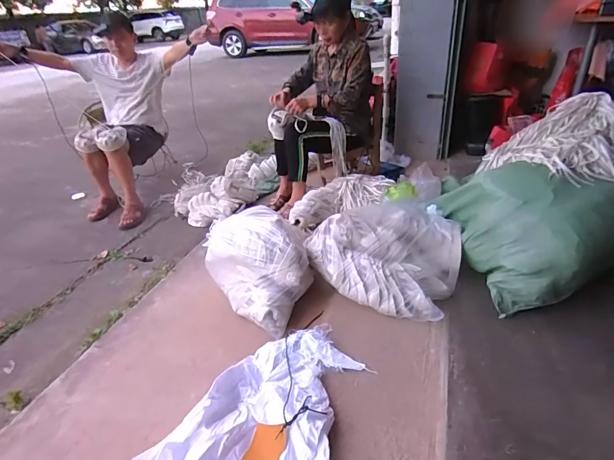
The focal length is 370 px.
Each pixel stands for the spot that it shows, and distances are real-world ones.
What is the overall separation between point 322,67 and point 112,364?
5.583ft

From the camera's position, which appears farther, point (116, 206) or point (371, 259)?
point (116, 206)

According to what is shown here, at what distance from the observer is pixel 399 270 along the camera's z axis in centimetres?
128.7

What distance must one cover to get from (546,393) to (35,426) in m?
1.43

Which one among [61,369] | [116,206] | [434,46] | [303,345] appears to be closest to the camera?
[303,345]

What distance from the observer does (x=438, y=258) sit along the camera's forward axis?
1349mm

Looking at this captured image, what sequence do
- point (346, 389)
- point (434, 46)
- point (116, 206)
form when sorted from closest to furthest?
point (346, 389)
point (434, 46)
point (116, 206)

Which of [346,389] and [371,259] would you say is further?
[371,259]

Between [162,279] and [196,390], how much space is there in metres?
0.71

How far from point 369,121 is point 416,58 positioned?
57.8 centimetres

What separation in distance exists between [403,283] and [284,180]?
114.4 centimetres

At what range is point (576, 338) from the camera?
1.14 meters

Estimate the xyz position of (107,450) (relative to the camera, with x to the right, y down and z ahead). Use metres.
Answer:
(-0.537, 0.594, 1.005)

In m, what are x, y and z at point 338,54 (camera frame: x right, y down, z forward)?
(0.160, -0.909, 1.928)

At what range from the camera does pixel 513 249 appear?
117.3 cm

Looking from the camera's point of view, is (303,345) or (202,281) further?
(202,281)

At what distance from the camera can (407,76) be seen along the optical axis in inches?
91.26

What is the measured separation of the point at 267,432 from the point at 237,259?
60.5 centimetres

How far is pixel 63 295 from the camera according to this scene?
1700 millimetres

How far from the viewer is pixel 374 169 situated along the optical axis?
2.17 meters

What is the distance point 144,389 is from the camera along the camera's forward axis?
45.32 inches

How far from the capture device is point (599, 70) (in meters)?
2.15

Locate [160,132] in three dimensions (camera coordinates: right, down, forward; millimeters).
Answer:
(-1036, -694, 2646)
